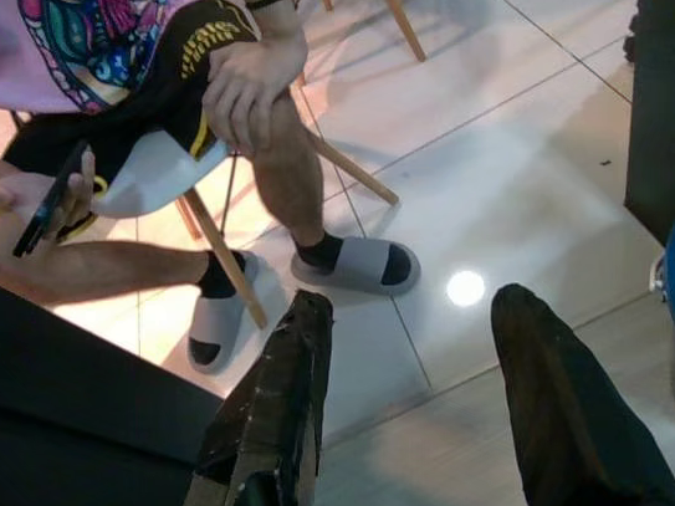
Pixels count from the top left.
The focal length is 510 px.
Q1. Nearer to camera: point x=72, y=93, or point x=300, y=271?
A1. I'd say point x=72, y=93.

Q2. How far away from the viewer does point x=219, y=246 sit? No need to be exact.
A2. Maybe 90 cm.

Q3. How far away from the viewer does point x=515, y=161 sit? No need to be exact.
A3. It's about 97 cm away.

Q4. Tell me how far it is between point x=515, y=161 and point x=72, y=93. No need to be exact.
A4. Just about 75 cm.

